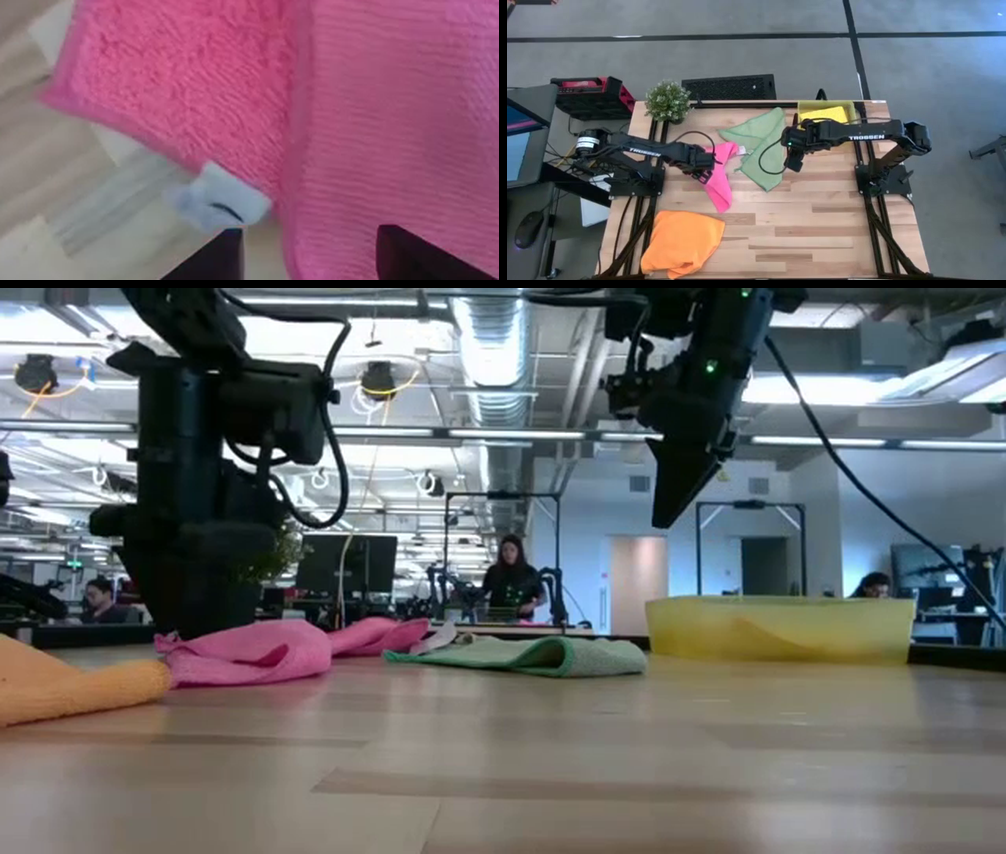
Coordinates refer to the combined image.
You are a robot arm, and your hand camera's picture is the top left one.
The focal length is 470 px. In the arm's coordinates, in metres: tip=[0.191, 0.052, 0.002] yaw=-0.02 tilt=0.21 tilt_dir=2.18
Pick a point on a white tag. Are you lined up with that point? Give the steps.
White tag: at (221, 196)
Spot straight below the gripper: (309, 231)
Error right in the picture ≈ -0.024 m
Error up in the picture ≈ 0.008 m
Picture right, in the arm's axes = (cos(yaw), sin(yaw)) = (cos(-0.02), sin(-0.02)) = (1.000, -0.020)
Picture up, in the arm's axes = (-sin(yaw), cos(yaw)) = (0.020, 1.000)
Move = error right * picture right + error up * picture up = -0.024 * (1.000, -0.020) + 0.008 * (0.020, 1.000) = (-0.024, 0.008) m
Goal = tip + move = (0.191, 0.052) + (-0.024, 0.008) = (0.167, 0.060) m
Distance to move = sqrt((-0.024)^2 + 0.008^2) = 0.025 m
Lined up (within 0.02 m)? 0.025 >= 0.02, so no
